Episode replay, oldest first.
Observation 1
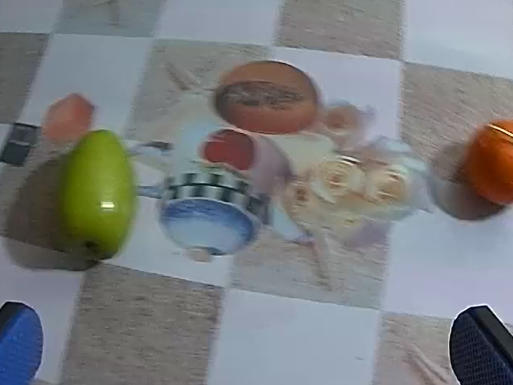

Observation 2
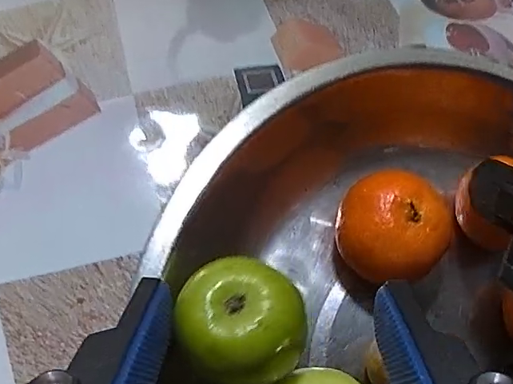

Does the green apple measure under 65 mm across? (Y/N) Y.
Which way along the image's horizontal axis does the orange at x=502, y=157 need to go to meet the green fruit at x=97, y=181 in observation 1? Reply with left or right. Left.
